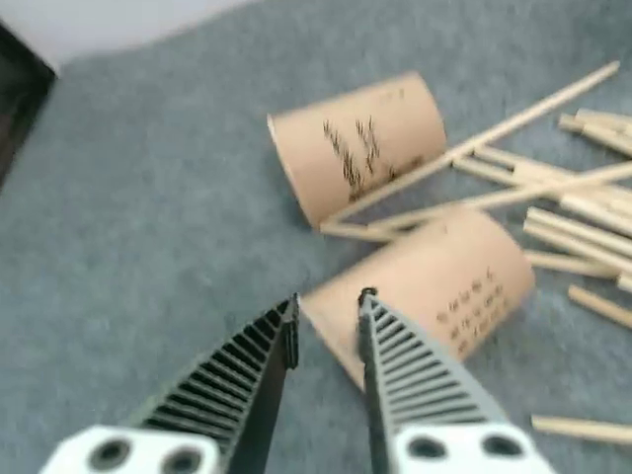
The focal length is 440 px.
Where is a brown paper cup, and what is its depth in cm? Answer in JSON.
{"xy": [343, 145], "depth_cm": 23.4}
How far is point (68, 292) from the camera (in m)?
0.36
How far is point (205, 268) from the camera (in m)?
0.32
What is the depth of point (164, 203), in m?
0.37
